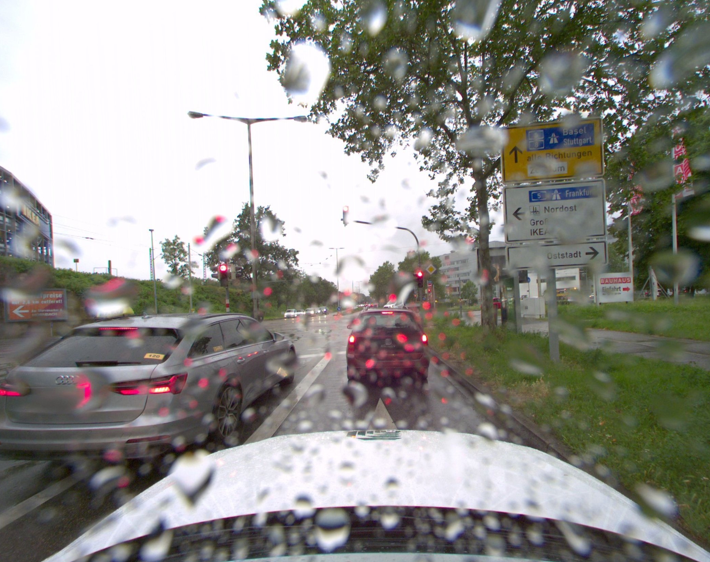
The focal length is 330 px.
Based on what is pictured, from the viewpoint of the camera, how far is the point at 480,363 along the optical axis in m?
6.87

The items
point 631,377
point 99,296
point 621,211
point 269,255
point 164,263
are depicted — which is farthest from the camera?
point 269,255

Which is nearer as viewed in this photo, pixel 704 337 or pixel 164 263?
pixel 704 337

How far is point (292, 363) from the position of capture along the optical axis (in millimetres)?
6741

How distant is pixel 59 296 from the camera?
31.4 m

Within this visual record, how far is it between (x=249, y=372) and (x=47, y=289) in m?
34.7

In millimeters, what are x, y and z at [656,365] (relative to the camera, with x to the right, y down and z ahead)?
(5584, 1535, 5773)

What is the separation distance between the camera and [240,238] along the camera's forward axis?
66.3 m

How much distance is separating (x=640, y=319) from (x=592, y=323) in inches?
68.0

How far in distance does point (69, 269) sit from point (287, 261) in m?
34.4

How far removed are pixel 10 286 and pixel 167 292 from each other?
715 inches

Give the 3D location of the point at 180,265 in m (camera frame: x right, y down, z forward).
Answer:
(-24.29, -1.99, 47.82)

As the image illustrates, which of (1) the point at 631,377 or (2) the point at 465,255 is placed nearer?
(1) the point at 631,377

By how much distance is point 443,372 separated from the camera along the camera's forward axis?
7213 millimetres

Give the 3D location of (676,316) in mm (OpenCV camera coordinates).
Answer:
(13165, 1438, 12873)

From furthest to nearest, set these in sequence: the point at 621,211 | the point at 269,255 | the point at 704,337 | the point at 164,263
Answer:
the point at 269,255 > the point at 164,263 > the point at 704,337 > the point at 621,211

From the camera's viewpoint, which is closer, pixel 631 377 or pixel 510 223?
pixel 631 377

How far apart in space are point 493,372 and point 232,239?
67061mm

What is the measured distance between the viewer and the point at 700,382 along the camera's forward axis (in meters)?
3.84

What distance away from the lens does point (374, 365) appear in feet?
19.8

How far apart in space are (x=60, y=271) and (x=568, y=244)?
43586 millimetres

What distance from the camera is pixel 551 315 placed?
21448mm

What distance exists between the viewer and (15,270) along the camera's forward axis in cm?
3023
